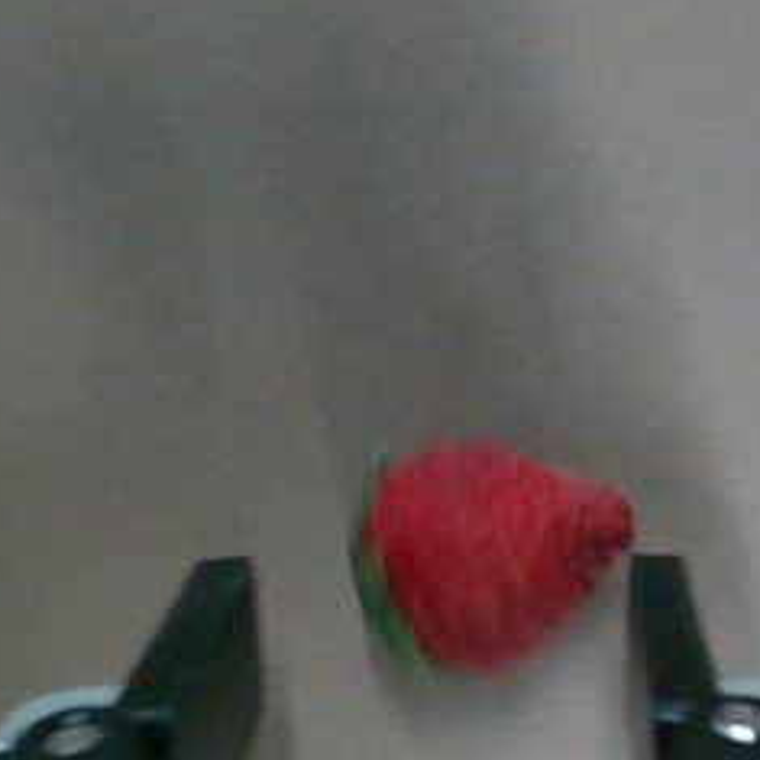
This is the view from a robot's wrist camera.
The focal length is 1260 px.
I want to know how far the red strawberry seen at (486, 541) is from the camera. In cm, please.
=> 17.0 cm
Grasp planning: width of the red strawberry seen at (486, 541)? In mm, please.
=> 35 mm
